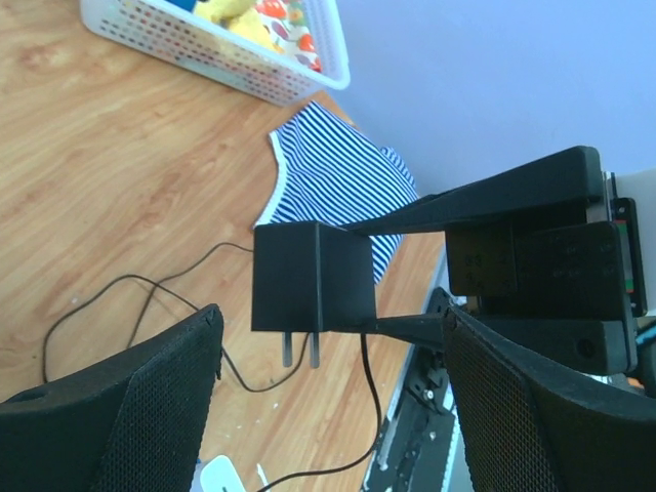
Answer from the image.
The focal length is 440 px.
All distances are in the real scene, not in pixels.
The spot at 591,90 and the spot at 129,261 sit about sixty-seven centimetres from each other.
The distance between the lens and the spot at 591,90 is sixty-five centimetres.
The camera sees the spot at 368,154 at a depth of sixty-nine centimetres.
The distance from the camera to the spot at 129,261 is forty-two centimetres.
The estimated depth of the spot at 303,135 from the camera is sixty-five centimetres.
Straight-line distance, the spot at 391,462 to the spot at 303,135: forty-five centimetres.
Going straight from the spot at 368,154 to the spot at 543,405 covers sixty-five centimetres.
